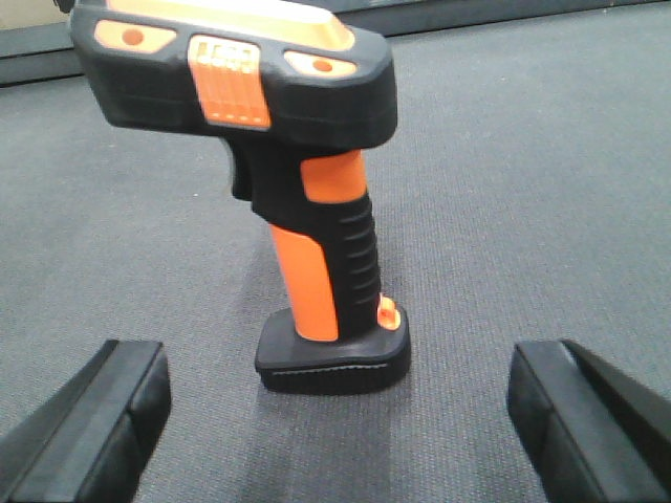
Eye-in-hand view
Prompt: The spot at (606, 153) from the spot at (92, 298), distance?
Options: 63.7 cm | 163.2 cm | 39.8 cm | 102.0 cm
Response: 39.8 cm

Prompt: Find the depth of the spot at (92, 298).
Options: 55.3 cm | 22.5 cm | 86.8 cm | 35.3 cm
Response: 35.3 cm

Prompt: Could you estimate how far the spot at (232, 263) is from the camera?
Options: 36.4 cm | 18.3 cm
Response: 36.4 cm

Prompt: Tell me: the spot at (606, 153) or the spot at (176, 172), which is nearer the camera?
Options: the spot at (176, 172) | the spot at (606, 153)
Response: the spot at (606, 153)

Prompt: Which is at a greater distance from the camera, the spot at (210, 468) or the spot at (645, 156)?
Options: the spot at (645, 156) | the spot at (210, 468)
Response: the spot at (645, 156)

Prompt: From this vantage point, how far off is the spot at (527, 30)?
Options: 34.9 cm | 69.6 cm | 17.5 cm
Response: 69.6 cm

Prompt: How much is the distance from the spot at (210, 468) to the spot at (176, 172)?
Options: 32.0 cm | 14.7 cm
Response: 32.0 cm

